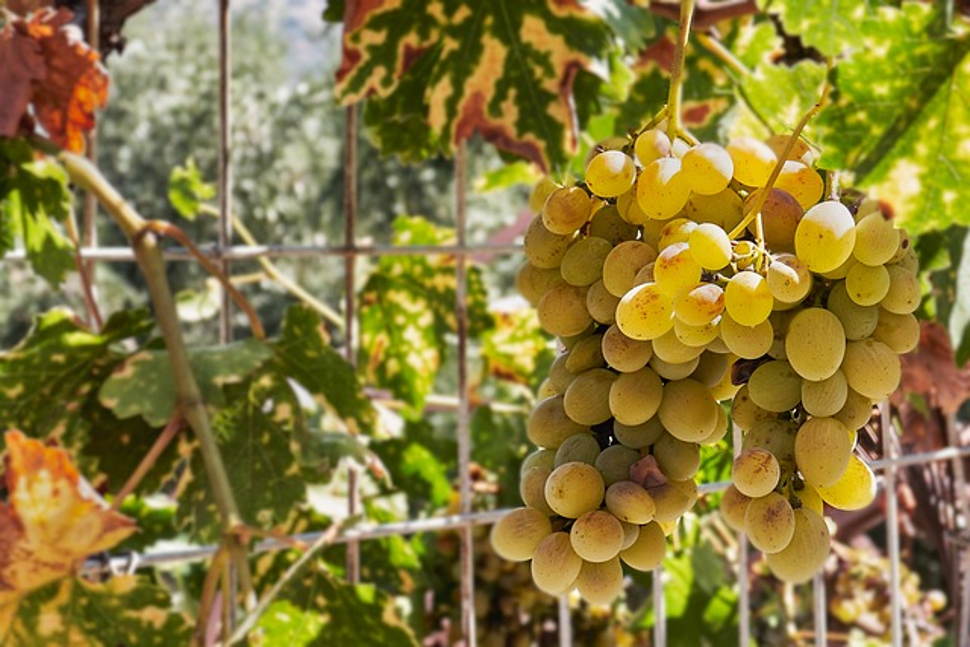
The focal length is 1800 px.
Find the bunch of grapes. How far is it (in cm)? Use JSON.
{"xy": [693, 343], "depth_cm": 58.1}
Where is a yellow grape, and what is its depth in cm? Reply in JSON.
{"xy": [816, 343], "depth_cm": 58.1}
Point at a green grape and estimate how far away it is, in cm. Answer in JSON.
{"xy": [802, 549], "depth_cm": 58.5}
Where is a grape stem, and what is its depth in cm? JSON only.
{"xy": [781, 165], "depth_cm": 58.5}
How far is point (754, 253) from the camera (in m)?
0.586
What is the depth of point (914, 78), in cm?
85.7
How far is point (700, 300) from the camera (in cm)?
56.8
